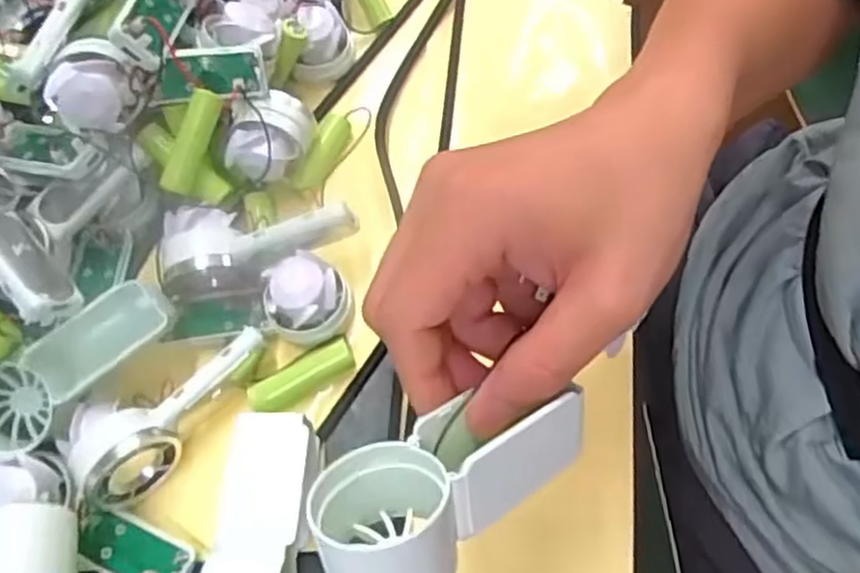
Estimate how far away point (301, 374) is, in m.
0.330
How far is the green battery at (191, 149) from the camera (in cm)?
33.9
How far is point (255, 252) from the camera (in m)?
0.330
